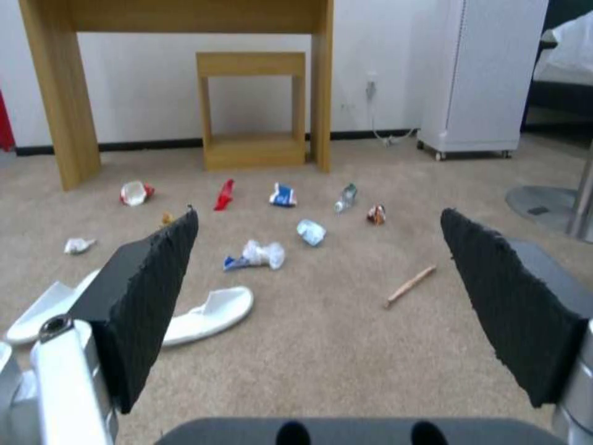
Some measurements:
### How much larger is the depth of the wooden desk seen at (56, 92) than that of the spot at (322, 320)? Give it in millimetres. Just the number.
590

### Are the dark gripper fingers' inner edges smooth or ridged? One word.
Ridged

### The spot at (4, 239) is how far from the camera? Give it in millimetres. Just the number.
1077

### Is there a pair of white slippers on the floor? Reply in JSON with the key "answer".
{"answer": "yes"}

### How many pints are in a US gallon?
8 pints

### Estimate depth: the spot at (382, 60). Give it in millimetres. Just the number.
2150

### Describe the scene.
Crumpled wrappers and other litter are scattered over a beige carpet, along with white slippers and a thin stick-like object. Wooden furniture stands against a white wall at the back, with a pale cabinet on wheels to the right. Two dark gripper fingers frame the view.

